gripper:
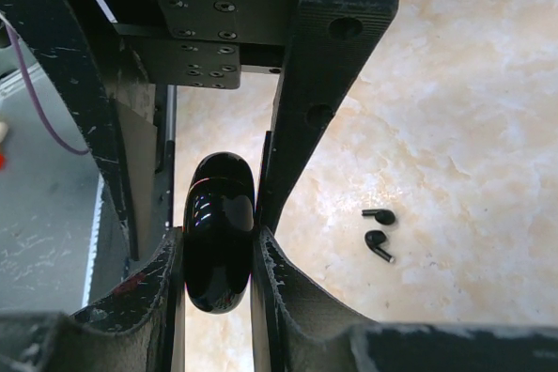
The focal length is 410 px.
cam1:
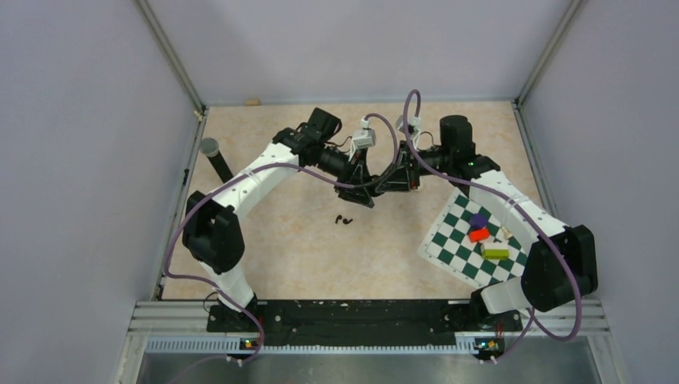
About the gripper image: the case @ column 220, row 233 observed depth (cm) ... 12.3
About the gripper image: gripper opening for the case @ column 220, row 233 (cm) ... 2.2
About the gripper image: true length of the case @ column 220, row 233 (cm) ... 5.5
